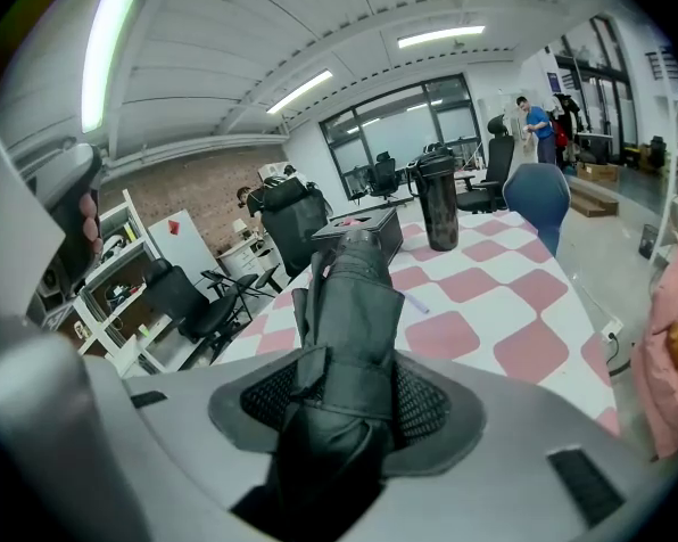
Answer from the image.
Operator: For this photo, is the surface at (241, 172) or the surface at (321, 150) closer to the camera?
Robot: the surface at (241, 172)
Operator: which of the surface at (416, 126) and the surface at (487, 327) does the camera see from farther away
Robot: the surface at (416, 126)
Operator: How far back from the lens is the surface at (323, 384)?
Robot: approx. 0.08 m
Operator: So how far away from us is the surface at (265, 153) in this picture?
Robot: approx. 3.60 m
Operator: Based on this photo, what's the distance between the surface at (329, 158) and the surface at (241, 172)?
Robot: approx. 2.17 m
